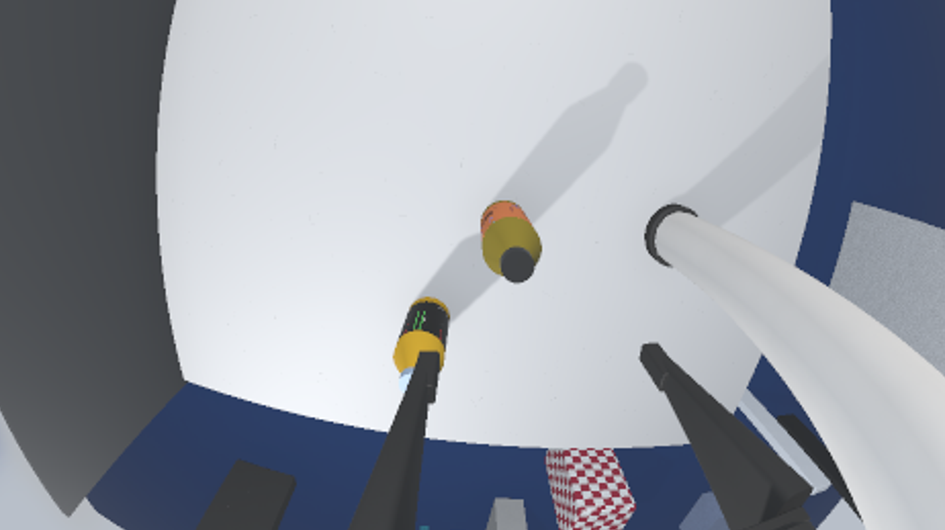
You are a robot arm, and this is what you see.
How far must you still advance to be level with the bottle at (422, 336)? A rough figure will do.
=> 24cm
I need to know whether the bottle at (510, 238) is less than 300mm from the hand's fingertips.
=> yes
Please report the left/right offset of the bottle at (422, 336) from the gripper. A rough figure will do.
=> left by 9cm
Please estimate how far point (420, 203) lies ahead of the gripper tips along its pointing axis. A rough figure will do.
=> 36cm
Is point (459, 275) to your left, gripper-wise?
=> yes
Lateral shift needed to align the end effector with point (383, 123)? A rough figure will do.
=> left by 15cm
